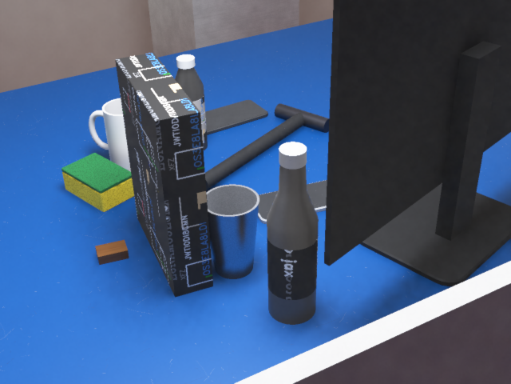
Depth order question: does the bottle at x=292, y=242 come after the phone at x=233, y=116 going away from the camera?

No

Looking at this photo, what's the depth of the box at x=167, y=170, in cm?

81.6 centimetres

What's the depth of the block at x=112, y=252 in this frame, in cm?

97.8 centimetres

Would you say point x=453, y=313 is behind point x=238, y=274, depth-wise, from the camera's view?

No

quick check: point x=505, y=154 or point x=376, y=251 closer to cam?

Point x=376, y=251

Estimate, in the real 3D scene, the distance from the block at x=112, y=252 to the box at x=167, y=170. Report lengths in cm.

21.8 centimetres

